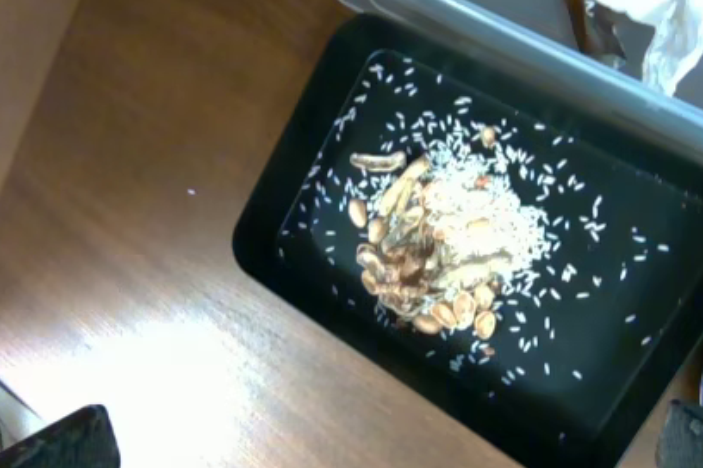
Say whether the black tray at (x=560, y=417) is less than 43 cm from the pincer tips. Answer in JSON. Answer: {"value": true}
